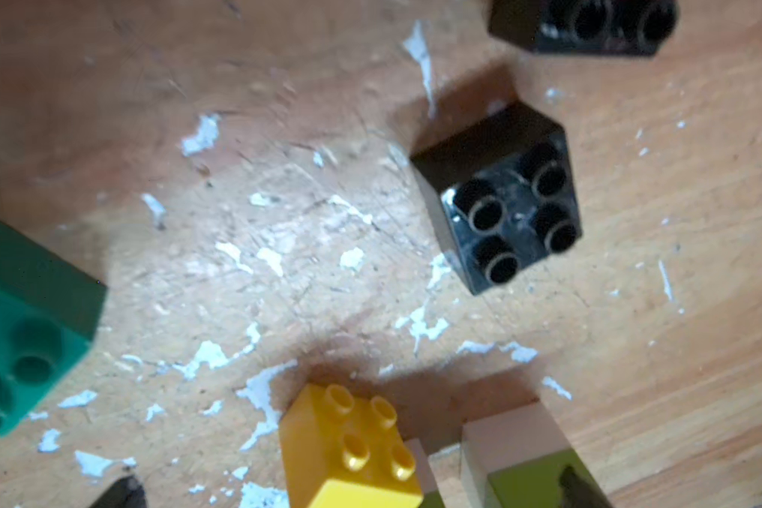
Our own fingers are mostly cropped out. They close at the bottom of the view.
Teleop check — nudging the hand 40 mm forward, would it still be short of the yellow brick?
No.
lateral offset of the yellow brick from the gripper fingers (mm)? Answer in a sentence.
The off-center distance of the yellow brick from the gripper centerline is 2 mm to the right.
